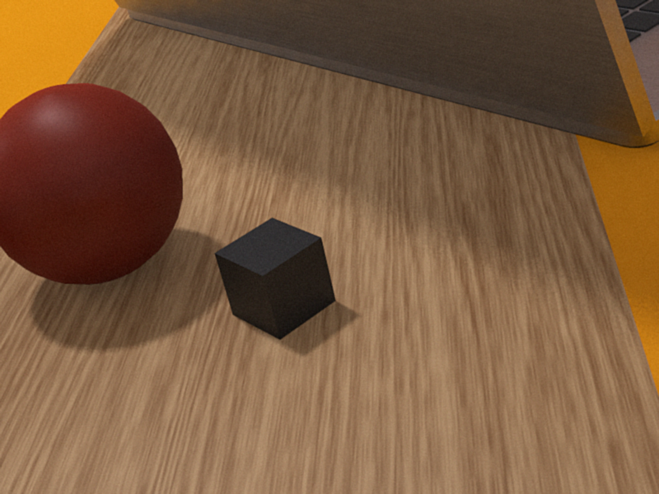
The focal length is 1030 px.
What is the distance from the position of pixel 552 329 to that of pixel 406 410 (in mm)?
49

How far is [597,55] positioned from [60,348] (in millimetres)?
195

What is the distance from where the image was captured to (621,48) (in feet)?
1.072

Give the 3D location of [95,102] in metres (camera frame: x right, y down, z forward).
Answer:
(-0.073, -0.045, 0.321)

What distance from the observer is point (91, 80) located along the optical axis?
20.67 inches

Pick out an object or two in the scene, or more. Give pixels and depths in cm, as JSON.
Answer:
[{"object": "ball", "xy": [86, 184], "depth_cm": 31.0}]

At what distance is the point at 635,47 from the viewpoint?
1.321ft

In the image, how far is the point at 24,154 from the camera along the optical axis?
311 millimetres

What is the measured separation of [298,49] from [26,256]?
0.201 metres

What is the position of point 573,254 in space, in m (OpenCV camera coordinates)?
(0.074, 0.002, 0.312)

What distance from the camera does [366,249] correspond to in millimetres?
337

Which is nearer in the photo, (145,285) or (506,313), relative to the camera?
(506,313)

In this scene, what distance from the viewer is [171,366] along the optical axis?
30.3cm

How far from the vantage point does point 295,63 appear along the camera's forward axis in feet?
1.609

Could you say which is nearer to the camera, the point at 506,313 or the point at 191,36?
the point at 506,313

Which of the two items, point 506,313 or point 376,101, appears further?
point 376,101

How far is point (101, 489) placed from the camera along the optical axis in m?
0.264

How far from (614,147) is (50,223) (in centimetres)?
19.5
